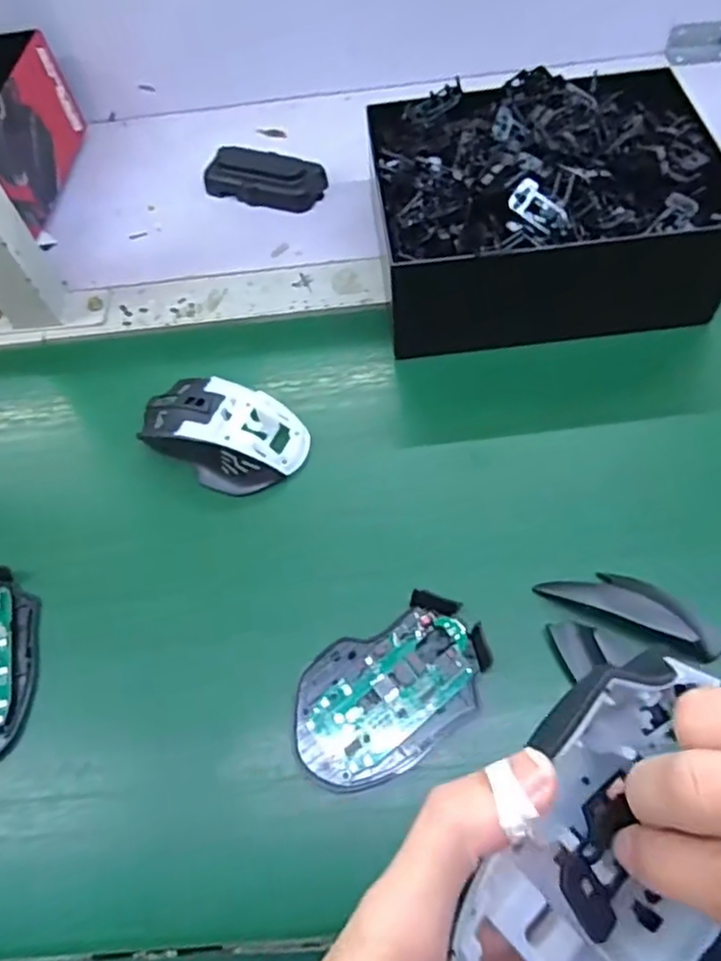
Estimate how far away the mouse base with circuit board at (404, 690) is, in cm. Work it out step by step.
Endpoints: (295, 752), (483, 633)
True size ≈ 12.1 cm
Size in the image = √((483 − 295)² + (752 − 633)²) = 222 px
Focal length ≈ 650 px
Depth = focal length × true size / size in the image = 650 × 12.1 / 222 = 35.4 cm
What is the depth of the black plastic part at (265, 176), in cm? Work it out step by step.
Endpoints: (204, 170), (326, 190)
True size ≈ 10.9 cm
Size in the image = √((326 − 204)² + (190 − 170)²) = 124 px
Depth = focal length × true size / size in the image = 650 × 10.9 / 124 = 57.1 cm
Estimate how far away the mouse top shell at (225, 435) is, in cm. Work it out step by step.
Endpoints: (164, 391), (287, 478)
True size ≈ 10.1 cm
Size in the image = √((287 − 164)² + (478 − 391)²) = 151 px
Depth = focal length × true size / size in the image = 650 × 10.1 / 151 = 43.5 cm
